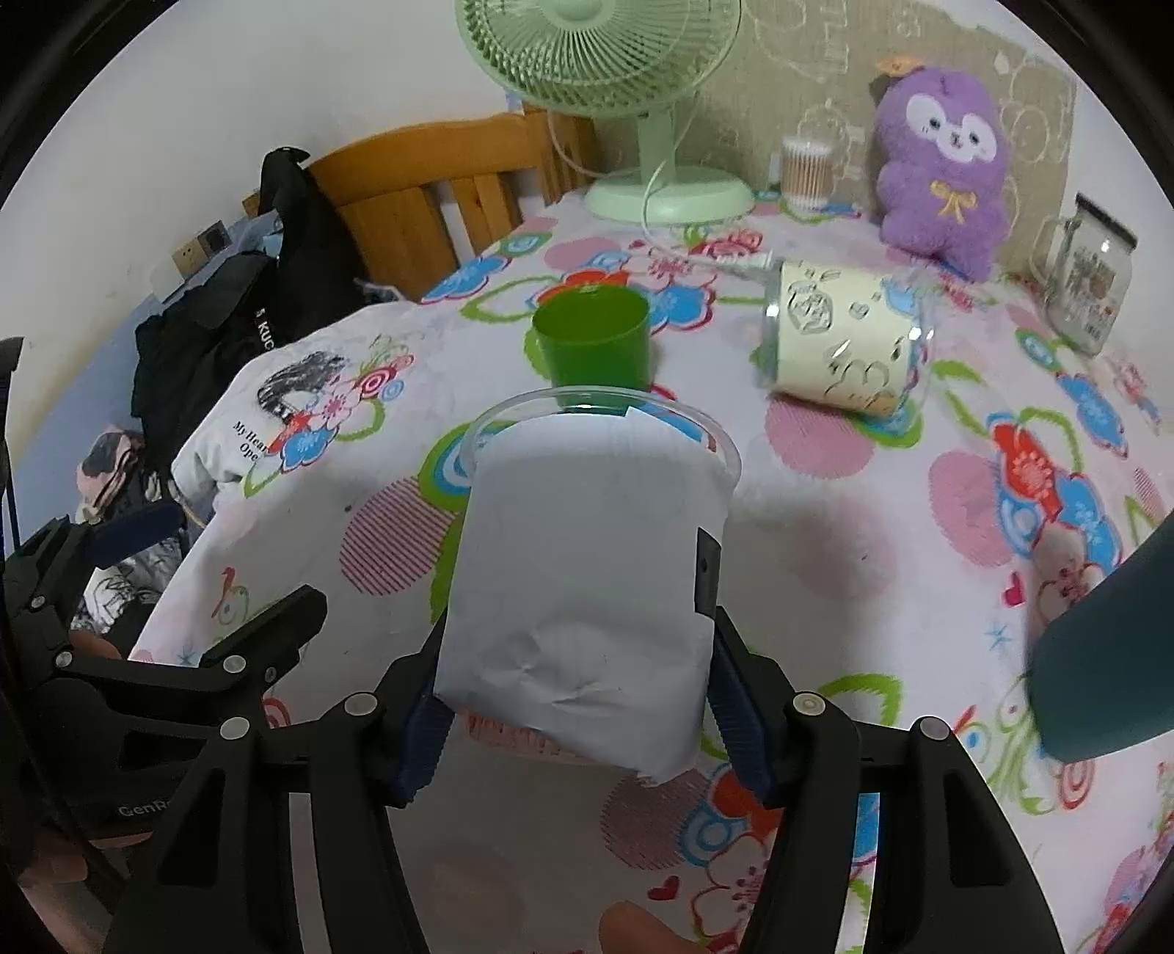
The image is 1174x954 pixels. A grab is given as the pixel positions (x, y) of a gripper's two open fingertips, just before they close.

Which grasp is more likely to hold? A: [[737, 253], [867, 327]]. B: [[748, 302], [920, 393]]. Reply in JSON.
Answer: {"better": "B", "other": "finger_hits_object"}

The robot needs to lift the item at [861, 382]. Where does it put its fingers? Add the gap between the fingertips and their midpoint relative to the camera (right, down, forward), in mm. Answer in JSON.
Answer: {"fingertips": [[752, 299], [925, 383]], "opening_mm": 90, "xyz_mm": [111, -72, 167]}

